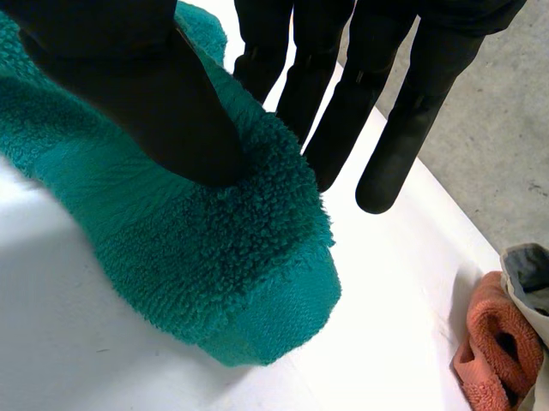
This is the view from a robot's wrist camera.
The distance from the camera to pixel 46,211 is 0.133 meters.
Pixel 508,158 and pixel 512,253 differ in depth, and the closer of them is pixel 512,253.
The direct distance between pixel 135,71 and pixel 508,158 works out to 0.632 meters.
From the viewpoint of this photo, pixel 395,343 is 0.223 meters away.
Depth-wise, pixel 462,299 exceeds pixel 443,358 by 0.088 meters.
